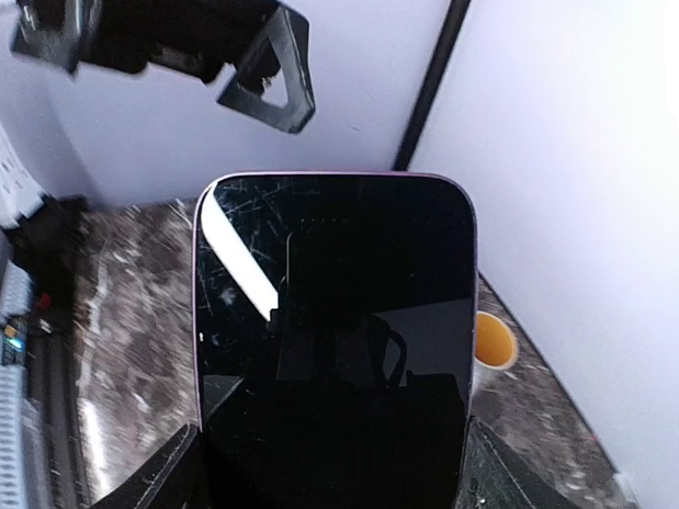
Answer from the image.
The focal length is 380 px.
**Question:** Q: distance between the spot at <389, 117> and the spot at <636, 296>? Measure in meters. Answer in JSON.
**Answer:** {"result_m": 0.628}

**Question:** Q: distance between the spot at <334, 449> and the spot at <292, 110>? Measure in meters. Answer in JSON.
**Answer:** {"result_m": 0.131}

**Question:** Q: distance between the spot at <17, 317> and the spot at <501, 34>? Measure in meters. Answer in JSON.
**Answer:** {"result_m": 0.950}

